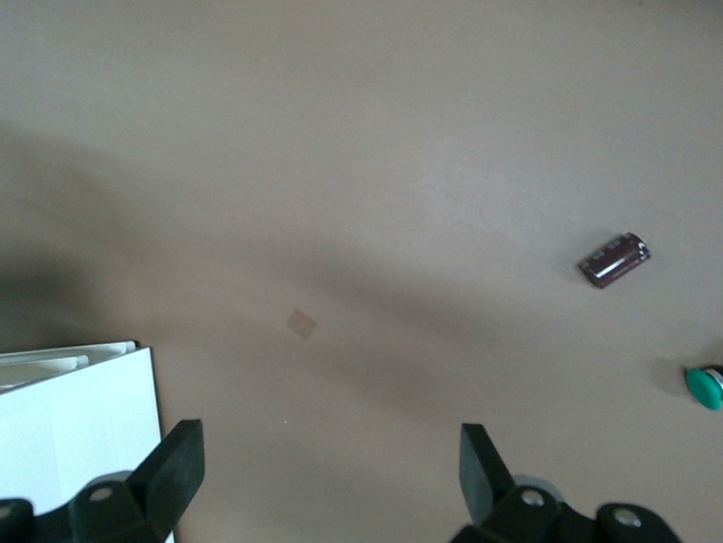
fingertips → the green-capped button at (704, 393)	39.8 cm
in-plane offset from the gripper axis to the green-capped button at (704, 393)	right 32.2 cm, down 7.6 cm
